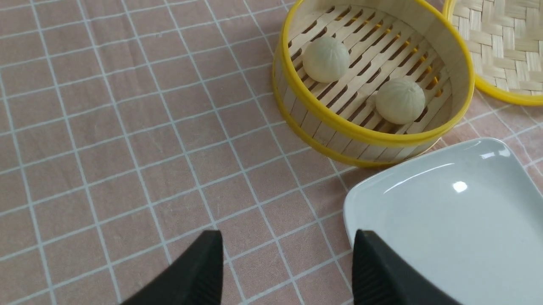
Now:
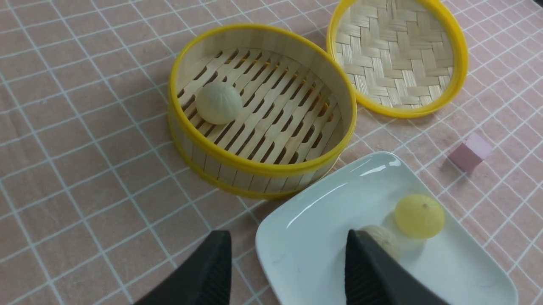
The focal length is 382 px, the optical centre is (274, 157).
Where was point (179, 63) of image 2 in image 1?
[293, 13]
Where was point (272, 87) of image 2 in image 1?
[381, 51]
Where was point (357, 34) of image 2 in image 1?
[478, 8]
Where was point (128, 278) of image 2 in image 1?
[219, 216]
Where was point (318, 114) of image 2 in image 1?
[426, 87]
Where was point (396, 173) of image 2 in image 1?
[502, 163]
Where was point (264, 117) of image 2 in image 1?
[368, 81]
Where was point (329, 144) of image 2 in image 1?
[434, 120]
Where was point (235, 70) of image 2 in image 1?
[344, 28]
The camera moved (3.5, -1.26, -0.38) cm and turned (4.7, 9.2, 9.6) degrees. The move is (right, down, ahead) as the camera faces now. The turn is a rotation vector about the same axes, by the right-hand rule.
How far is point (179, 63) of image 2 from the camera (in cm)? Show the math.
Same point in image 1: (293, 13)
Lens distortion: small
Corrected for the turn = (293, 13) rotated by (-4.7, -9.2, -9.6) degrees = (211, 50)
Disparity in x = 211 - 179 = 32 px
Pixels from centre = 211 - 274 = -63 px
Depth = (focal length · move right - pixels from centre · move ahead) / disparity = (382 · 3.5 - (-63) · (-0.38)) / 32 = (1337 - 23.94) / 32 = 1313.06 / 32 = 41.0 cm
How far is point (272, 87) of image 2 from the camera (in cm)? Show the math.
Same point in image 1: (381, 51)
Lens distortion: small
Corrected for the turn = (381, 51) rotated by (-4.7, -9.2, -9.6) degrees = (300, 76)
Disparity in x = 300 - 272 = 28 px
Pixels from centre = 300 - 274 = 26 px
Depth = (focal length · move right - pixels from centre · move ahead) / disparity = (382 · 3.5 - 26 · (-0.38)) / 28 = (1337 - (-9.88)) / 28 = 1346.88 / 28 = 48.1 cm
